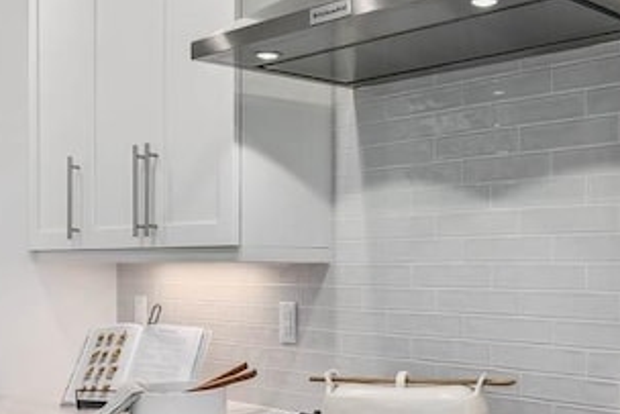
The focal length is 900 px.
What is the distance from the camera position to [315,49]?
2064 mm

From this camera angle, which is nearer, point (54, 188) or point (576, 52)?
point (576, 52)

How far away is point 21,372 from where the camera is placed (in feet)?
10.4

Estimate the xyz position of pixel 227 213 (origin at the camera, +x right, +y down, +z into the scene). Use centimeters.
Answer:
(-21, 2, 234)

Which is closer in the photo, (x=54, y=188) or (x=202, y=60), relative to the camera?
(x=202, y=60)

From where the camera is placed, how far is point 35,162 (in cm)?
312

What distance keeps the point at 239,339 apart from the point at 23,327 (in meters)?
0.83

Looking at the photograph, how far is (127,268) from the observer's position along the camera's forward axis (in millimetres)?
3348

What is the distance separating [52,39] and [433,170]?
1.45 m

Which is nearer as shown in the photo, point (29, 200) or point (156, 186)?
point (156, 186)

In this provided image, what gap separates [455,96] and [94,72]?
118cm

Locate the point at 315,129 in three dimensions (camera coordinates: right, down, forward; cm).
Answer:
(2, -21, 250)

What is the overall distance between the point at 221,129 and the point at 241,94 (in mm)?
105

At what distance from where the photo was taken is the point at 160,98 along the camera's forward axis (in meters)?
2.57

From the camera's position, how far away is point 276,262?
242cm

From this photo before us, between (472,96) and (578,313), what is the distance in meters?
0.59

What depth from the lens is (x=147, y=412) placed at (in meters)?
2.39

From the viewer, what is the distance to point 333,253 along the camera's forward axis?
8.24 ft

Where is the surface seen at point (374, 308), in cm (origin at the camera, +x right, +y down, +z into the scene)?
(17, 27, 239)

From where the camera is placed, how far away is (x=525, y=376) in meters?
2.03

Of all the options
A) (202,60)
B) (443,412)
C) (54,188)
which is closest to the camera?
(443,412)

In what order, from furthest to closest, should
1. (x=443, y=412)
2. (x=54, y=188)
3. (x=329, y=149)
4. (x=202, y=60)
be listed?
(x=54, y=188), (x=329, y=149), (x=202, y=60), (x=443, y=412)

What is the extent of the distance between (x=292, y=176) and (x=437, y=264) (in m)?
0.47
